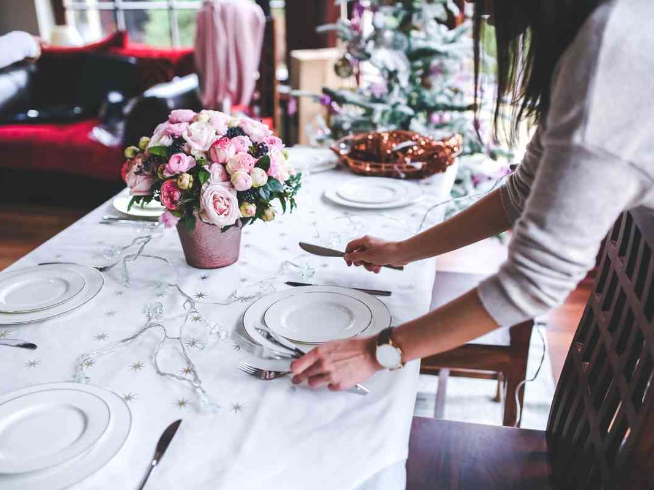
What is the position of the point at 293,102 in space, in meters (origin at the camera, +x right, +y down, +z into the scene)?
(-0.25, -1.05, 3.98)

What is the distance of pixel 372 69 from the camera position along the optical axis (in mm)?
3126

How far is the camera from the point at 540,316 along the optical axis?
2.40m

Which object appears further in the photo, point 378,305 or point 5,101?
point 5,101

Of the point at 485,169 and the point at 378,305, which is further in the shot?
the point at 485,169

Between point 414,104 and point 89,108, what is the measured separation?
248 cm

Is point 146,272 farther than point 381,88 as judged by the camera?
No

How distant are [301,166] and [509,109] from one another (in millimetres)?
1662

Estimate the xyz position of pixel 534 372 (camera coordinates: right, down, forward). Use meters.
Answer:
(0.78, 0.48, 2.05)

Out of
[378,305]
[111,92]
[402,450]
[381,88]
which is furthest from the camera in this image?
[111,92]

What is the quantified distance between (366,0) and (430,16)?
1.07 ft

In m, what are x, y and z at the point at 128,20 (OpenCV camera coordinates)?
(-1.82, -2.06, 4.95)

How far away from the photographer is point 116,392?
71cm

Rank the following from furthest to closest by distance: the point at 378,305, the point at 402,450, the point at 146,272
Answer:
the point at 146,272
the point at 378,305
the point at 402,450

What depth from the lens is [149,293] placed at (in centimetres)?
96

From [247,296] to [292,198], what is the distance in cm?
21

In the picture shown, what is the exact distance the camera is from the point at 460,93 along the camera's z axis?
2.74m

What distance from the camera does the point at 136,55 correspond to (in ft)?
12.8

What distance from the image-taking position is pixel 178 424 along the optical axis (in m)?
0.65

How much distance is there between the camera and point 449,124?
264 cm

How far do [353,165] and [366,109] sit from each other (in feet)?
3.83

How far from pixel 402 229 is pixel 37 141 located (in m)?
3.01

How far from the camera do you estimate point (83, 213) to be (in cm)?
356
